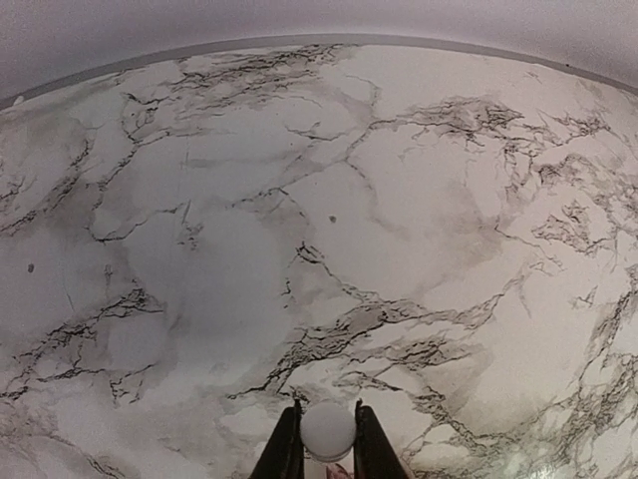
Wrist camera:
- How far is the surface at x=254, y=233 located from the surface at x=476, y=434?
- Approximately 6.4 in.
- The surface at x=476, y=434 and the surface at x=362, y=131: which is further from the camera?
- The surface at x=362, y=131.
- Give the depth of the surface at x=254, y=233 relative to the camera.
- Approximately 6.6 in.
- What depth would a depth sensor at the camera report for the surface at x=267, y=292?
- Approximately 6.3 in.
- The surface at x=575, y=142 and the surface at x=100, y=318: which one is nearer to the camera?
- The surface at x=100, y=318.
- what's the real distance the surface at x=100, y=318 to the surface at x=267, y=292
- Approximately 3.6 in.
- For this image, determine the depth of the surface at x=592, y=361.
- Approximately 6.9 in.
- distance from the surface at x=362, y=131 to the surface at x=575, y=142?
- Approximately 7.8 in.
